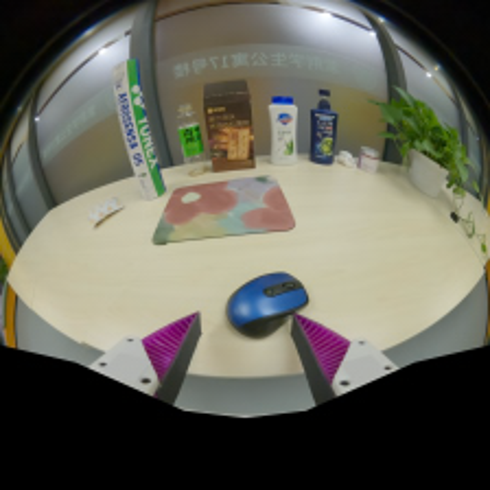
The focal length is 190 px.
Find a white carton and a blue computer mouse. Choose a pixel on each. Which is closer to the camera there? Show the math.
White carton: pixel (283, 127), depth ≈ 42.7 cm
Blue computer mouse: pixel (263, 302), depth ≈ 18.3 cm
Comparison: 18.3 < 42.7
Answer: blue computer mouse
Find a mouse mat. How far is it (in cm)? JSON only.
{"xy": [226, 211], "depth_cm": 35.8}
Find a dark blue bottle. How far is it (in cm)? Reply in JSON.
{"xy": [324, 127], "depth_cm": 42.2}
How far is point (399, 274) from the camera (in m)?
0.22
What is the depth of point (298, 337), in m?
0.13
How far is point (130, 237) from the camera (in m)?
0.34
